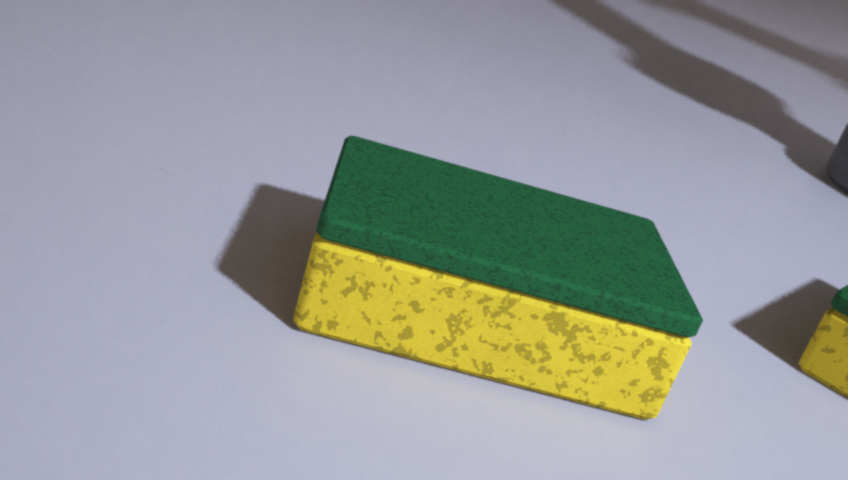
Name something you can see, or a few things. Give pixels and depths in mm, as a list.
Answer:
- sponge (496, 280): 219 mm

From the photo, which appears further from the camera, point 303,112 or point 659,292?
point 303,112

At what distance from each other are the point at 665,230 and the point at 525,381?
0.538ft

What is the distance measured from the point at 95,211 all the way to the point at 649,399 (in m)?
0.16

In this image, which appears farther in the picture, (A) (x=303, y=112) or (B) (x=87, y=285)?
(A) (x=303, y=112)

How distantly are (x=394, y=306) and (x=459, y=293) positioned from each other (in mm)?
16

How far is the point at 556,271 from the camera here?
223 mm

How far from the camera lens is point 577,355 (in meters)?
0.23

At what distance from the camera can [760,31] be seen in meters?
1.14

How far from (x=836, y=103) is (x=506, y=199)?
2.107 feet

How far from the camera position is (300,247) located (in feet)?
0.88

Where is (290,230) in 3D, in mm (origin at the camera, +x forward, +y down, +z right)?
(276, -3, -40)

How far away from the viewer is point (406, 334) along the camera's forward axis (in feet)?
0.74

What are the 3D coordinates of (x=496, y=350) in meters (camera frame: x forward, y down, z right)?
(0.227, 0.027, 0.018)

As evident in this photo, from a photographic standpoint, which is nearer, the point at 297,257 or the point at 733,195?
the point at 297,257

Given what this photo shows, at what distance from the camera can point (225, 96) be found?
0.37m

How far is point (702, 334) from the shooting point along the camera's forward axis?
0.29 m

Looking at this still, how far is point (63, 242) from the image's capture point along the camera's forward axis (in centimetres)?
23.3
